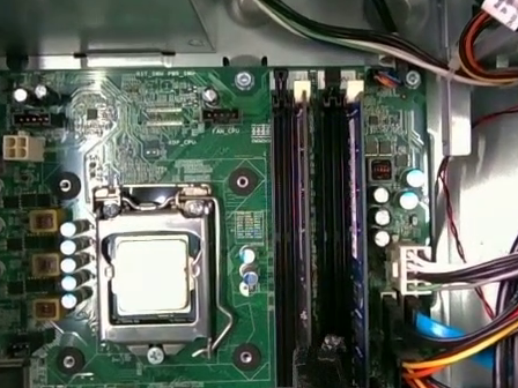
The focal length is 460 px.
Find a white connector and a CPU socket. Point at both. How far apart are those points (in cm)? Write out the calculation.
White connector: pixel (19, 146), depth ~ 18.3 cm
CPU socket: pixel (155, 232), depth ~ 19.1 cm
Difference in the image plane ~ 6.4 cm
Depth difference = 19.1 - 18.3 = 0.8 cm
Straight-line distance = sqrt(difference in the image plane**2 + depth difference**2) = sqrt(6.4**2 + 0.8**2) = 6.4 cm
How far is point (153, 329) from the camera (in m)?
0.190
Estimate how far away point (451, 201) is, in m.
0.212
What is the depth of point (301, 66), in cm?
19.8
